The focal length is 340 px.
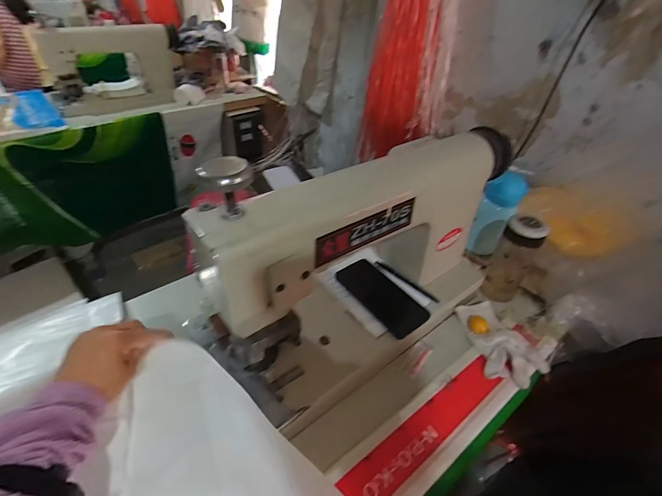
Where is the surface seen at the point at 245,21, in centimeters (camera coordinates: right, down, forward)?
(-46.5, -123.2, 186.2)

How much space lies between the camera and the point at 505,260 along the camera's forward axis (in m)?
0.629

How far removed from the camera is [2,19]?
1790mm

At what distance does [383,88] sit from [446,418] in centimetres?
92.2

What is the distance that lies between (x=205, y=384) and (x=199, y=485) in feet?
0.341

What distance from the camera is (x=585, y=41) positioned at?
77.8 centimetres

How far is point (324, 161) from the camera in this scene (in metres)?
1.761

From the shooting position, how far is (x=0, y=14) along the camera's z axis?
1785 millimetres

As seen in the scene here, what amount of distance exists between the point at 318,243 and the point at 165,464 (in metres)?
0.298

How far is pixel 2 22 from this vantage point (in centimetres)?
178.8

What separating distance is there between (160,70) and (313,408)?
169.9 centimetres

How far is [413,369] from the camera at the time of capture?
21.75 inches

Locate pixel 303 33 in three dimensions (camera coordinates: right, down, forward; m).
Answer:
(-0.115, -0.885, 1.415)

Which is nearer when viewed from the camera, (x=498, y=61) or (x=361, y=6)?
(x=498, y=61)

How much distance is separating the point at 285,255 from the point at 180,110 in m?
1.474

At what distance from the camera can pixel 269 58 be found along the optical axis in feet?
6.814

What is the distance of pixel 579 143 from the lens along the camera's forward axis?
832mm

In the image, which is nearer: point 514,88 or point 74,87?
point 514,88

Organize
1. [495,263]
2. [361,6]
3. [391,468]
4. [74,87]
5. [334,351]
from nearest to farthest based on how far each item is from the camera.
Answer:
[391,468] < [334,351] < [495,263] < [361,6] < [74,87]

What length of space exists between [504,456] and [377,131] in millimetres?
1149

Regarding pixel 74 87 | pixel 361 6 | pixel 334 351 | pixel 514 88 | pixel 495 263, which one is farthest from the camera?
pixel 74 87

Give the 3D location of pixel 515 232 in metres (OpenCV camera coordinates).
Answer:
(0.313, -0.025, 0.583)

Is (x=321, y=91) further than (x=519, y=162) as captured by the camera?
Yes
